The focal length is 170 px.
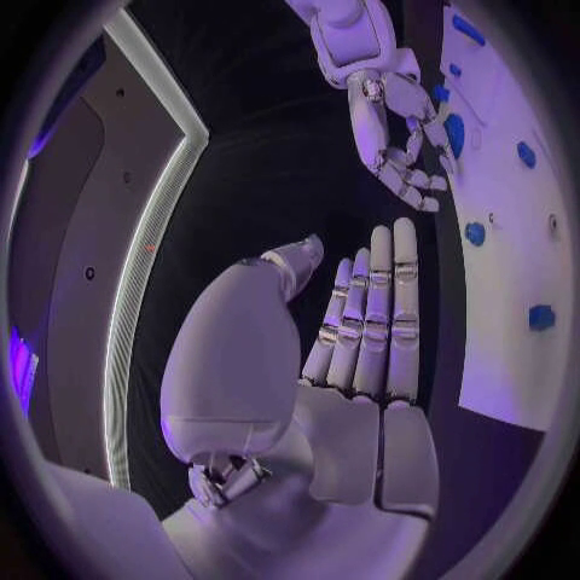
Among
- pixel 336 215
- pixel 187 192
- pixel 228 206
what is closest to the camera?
pixel 336 215

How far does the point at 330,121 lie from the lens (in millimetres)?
772

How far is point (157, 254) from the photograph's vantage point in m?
1.027

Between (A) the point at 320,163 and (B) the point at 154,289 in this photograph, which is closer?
(A) the point at 320,163

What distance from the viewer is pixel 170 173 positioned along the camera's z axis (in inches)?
39.92

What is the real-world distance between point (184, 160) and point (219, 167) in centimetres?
44.8

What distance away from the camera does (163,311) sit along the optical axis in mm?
843

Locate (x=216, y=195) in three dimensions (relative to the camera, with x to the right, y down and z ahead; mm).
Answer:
(-485, -490, 928)

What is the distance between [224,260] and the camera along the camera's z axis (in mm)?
759

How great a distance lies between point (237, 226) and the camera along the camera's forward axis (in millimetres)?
788

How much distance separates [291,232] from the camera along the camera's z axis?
672 millimetres

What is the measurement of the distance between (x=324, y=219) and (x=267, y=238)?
253 mm

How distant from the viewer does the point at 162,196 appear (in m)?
0.997

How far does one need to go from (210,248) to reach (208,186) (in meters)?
0.474

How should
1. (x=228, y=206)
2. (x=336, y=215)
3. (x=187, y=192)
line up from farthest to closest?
(x=187, y=192) > (x=228, y=206) > (x=336, y=215)

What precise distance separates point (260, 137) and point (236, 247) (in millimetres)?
734

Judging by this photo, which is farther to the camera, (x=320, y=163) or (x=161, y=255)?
(x=161, y=255)

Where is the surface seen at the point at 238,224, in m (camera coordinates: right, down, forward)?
(-0.274, -0.270, 0.789)

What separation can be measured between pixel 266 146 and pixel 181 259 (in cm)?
78.5

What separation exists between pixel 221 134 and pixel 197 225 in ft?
2.952

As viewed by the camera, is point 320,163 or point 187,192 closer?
point 320,163

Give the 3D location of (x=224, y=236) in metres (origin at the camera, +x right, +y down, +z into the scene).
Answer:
(-0.357, -0.227, 0.803)

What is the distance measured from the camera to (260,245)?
0.708 meters
